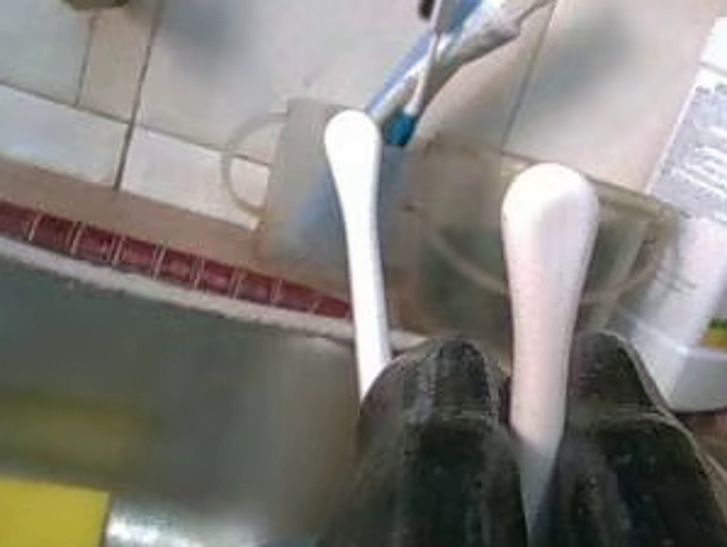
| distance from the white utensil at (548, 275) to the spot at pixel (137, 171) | 48.3 cm |
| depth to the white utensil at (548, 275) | 7.8 cm |
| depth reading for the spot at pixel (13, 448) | 48.5 cm |
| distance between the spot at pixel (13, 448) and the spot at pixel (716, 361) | 35.1 cm |
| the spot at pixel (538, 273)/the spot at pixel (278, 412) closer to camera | the spot at pixel (538, 273) |
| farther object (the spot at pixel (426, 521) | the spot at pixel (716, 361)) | the spot at pixel (716, 361) |
